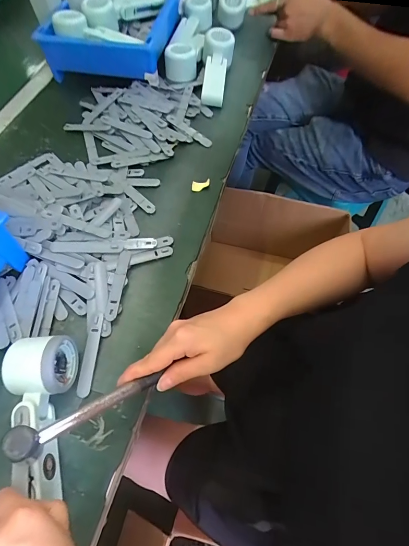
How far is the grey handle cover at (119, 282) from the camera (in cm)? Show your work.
Opposite edges: (126, 250), (109, 321)
True size ≈ 9.3 cm
Apparent size = sqrt((126 - 109)^2 + (321 - 250)^2) = 73 px
Focal length ≈ 310 px
Distance = focal length * true size / apparent size = 310 * 9.3 / 73 = 39.5 cm
